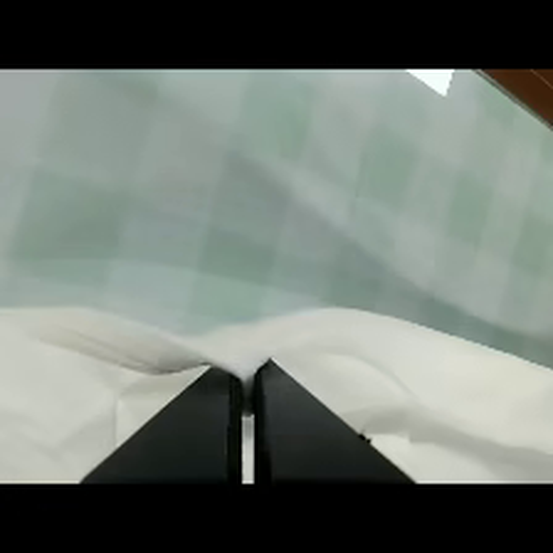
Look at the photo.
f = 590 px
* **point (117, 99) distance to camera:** 23.4 centimeters
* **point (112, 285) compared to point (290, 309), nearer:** Point (112, 285)
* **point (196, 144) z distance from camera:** 25.5 centimeters
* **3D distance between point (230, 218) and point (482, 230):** 18.4 centimeters
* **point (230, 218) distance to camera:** 26.8 centimeters
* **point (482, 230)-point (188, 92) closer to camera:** Point (188, 92)
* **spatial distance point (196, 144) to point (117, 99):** 3.8 centimeters
